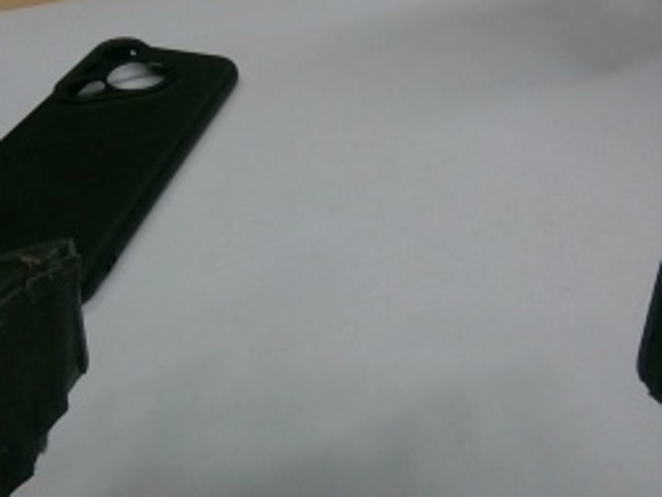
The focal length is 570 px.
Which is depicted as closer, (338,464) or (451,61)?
(338,464)

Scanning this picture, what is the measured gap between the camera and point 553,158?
253 millimetres

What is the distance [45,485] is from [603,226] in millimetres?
208

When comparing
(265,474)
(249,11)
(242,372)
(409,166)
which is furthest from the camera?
(249,11)

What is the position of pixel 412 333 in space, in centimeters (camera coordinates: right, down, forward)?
(2.6, 2.7, 18.5)

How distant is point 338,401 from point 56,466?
0.259ft

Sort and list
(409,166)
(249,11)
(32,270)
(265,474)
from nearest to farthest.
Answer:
1. (32,270)
2. (265,474)
3. (409,166)
4. (249,11)

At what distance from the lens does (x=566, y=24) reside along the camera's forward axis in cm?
34.5

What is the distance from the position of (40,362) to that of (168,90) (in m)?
0.212

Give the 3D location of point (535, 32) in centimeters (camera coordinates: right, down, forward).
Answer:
(12.0, -12.7, 33.7)

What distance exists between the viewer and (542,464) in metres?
0.156

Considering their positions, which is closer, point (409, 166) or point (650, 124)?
point (409, 166)

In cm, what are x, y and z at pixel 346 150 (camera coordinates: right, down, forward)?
(0.7, -4.3, 25.0)

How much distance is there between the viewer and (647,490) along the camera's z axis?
153mm

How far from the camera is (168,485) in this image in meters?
0.147

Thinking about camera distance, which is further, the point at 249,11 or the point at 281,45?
the point at 249,11

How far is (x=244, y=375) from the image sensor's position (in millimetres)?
171

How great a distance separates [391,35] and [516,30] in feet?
0.248

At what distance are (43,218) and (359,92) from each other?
0.159 meters

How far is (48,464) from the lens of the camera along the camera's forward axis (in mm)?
149

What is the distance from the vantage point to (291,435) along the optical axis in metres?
0.158

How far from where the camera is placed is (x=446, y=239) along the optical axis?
0.704ft

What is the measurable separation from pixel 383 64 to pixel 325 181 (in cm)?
10.4
